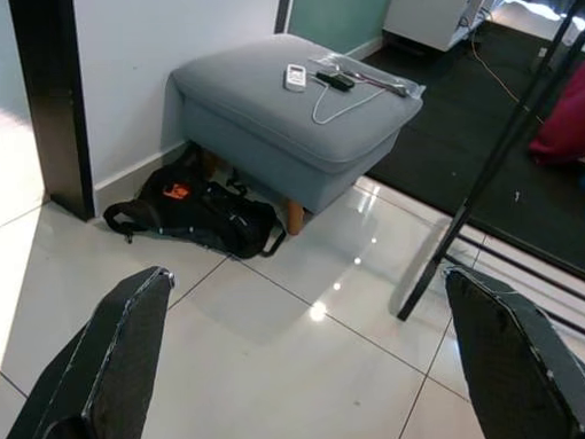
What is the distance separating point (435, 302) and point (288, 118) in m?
0.603

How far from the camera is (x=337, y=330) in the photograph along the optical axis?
1070 mm

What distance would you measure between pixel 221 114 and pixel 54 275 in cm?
53.9

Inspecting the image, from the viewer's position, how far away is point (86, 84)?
3.110 feet

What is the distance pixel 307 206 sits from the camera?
1.141 meters

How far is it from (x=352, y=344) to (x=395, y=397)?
0.466ft

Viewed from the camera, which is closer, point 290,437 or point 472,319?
point 472,319

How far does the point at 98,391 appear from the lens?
0.222ft

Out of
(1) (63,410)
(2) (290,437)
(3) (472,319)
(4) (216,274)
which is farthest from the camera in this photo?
(4) (216,274)

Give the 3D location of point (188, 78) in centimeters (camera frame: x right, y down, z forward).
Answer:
(-26.0, -35.3, 114.4)

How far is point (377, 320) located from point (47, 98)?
90.0 cm

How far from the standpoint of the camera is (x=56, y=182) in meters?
1.116

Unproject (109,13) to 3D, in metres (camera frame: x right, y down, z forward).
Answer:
(-0.371, -0.419, 0.918)

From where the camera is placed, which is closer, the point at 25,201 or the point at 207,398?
the point at 207,398

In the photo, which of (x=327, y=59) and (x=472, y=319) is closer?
(x=472, y=319)

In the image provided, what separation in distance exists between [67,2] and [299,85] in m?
0.534

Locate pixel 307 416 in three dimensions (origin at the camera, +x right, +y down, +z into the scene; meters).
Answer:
(0.030, 0.390, 0.910)

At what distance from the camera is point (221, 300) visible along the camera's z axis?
1056 mm

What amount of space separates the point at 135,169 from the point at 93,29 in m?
0.387

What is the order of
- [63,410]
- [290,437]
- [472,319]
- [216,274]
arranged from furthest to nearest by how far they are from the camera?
[216,274]
[290,437]
[472,319]
[63,410]

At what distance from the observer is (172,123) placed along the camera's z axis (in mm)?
1248

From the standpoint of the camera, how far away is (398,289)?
1.205m

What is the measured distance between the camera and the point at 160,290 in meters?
0.104
